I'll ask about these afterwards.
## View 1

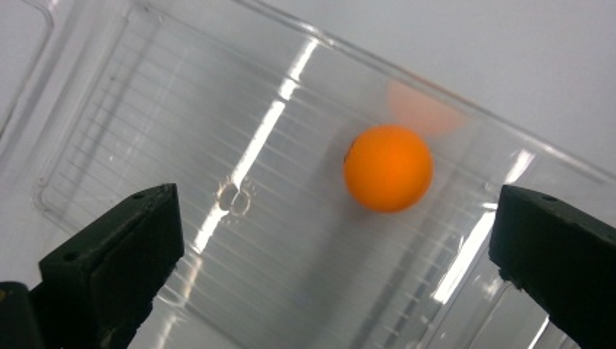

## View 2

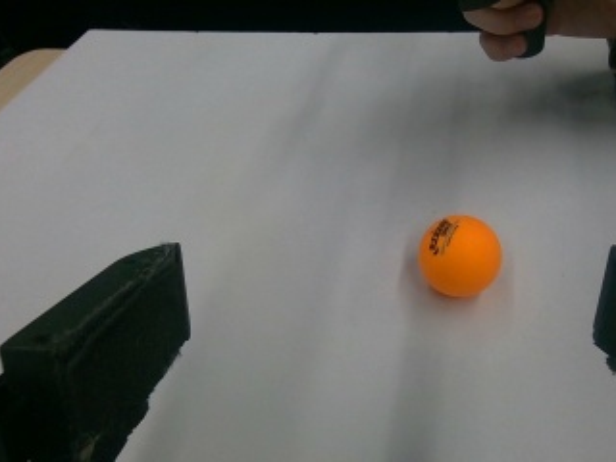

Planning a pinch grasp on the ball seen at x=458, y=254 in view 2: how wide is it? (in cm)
~3.9cm.
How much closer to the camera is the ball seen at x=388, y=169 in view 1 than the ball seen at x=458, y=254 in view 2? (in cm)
5.8cm.
